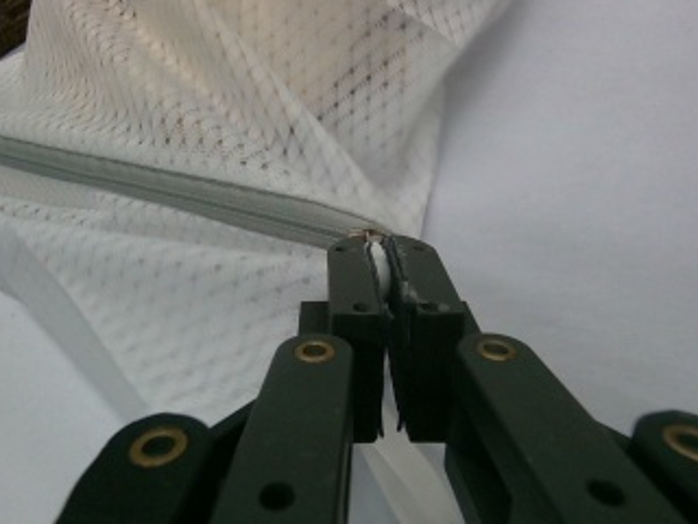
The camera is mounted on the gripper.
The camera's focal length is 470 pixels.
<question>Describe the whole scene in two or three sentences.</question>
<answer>A black gripper with brass-coloured rings at its joints reaches in from the bottom of the view, its fingertips closed at the end of a zipper. The zipper runs along a white mesh bag with a diamond-like pattern of holes. The bag lies on a plain, pale surface, with a small patch of something dark brown in the top left corner.</answer>
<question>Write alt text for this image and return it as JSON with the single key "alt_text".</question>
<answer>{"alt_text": "A black two-fingered gripper pinching the end of a zipper on a white mesh bag that lies on a pale surface."}</answer>
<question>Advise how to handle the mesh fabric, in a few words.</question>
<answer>Gently, without snagging or tearing it.</answer>
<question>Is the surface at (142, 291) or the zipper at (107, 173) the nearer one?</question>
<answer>the surface at (142, 291)</answer>
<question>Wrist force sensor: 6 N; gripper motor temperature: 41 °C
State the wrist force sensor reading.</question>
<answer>6 N</answer>
